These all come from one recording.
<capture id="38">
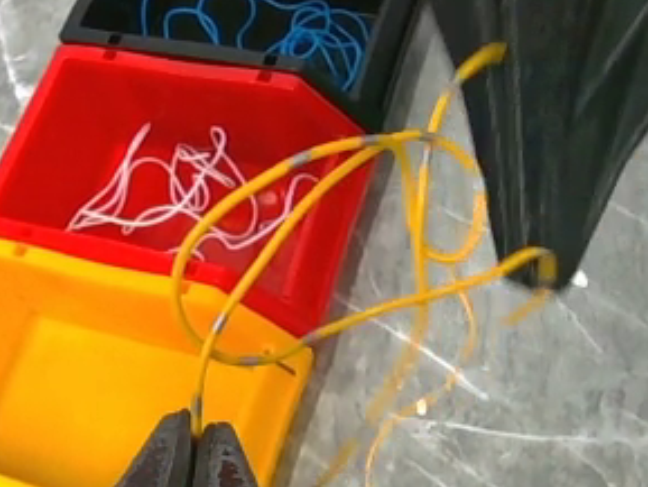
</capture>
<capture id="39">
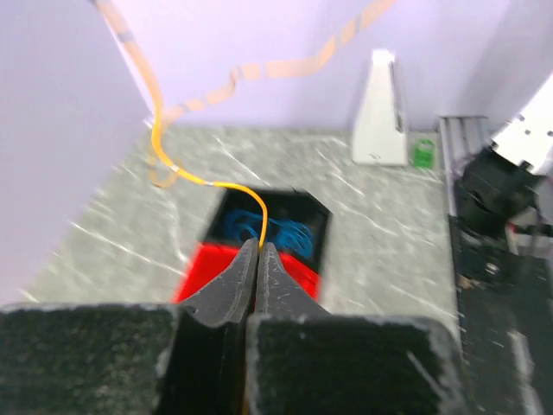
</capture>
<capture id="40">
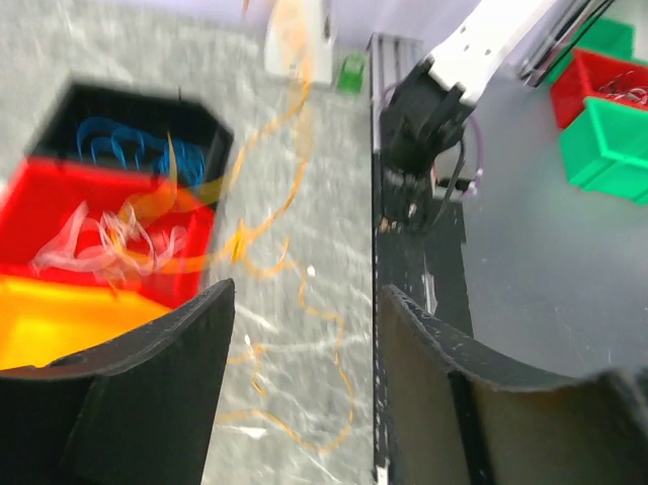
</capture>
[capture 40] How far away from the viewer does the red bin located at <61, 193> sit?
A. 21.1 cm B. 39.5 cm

B.

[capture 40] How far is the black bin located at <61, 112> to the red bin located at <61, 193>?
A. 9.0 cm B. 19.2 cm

A.

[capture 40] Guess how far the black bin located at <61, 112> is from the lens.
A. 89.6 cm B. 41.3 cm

B.

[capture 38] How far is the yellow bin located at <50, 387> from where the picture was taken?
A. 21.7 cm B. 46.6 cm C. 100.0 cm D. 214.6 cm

B.

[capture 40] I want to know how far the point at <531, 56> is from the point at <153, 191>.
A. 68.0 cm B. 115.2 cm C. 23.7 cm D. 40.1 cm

A.

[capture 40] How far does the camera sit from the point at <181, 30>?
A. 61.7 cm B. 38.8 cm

A.

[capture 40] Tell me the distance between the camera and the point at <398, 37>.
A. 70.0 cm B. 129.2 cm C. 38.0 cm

A.

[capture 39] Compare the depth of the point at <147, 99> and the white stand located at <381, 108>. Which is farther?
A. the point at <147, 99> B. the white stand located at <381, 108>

A.

